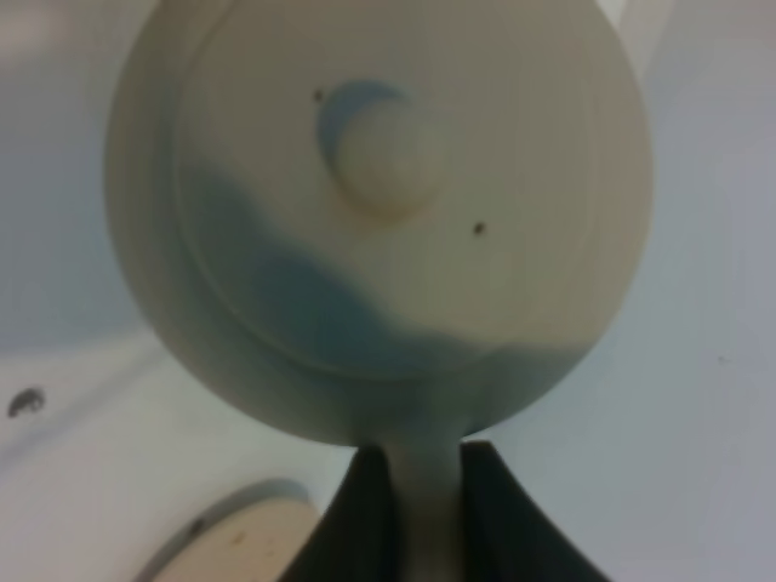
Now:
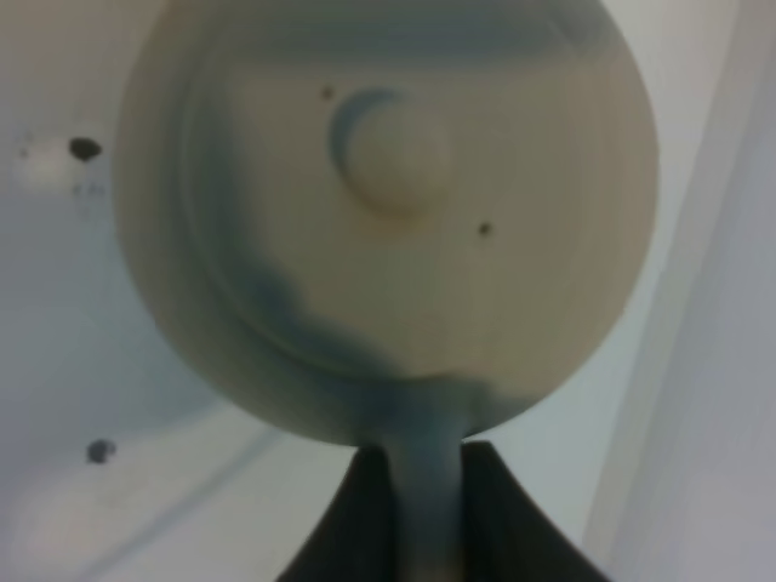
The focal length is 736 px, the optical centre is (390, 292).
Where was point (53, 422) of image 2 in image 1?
out of view
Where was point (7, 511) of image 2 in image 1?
out of view
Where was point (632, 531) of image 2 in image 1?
hidden
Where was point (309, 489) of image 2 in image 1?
[45, 527]
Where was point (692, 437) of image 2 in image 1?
[531, 447]
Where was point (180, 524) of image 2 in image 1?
out of view
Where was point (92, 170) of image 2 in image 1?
out of view
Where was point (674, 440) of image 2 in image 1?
[513, 448]
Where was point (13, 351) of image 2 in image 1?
out of view
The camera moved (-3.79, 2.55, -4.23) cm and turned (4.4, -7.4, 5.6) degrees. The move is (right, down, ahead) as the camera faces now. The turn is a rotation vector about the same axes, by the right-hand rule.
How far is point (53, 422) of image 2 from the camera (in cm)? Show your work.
Match in image 1: out of view, so can't triangulate
Depth ≈ 19.0 cm
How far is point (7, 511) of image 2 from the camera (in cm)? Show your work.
Match in image 1: out of view, so can't triangulate
Depth ≈ 19.0 cm
